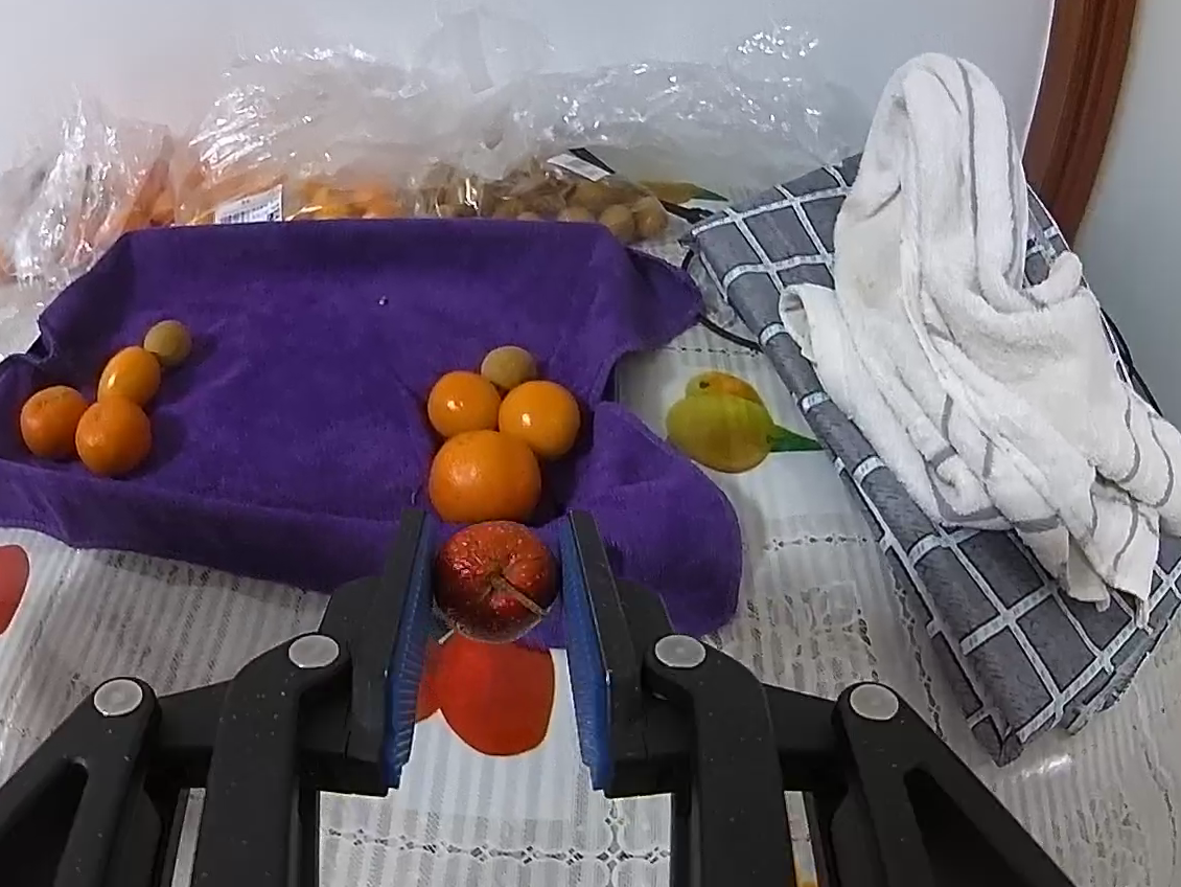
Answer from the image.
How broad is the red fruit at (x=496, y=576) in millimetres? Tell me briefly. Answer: Just about 23 mm.
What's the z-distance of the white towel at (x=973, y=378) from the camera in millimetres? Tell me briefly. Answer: Roughly 209 mm.
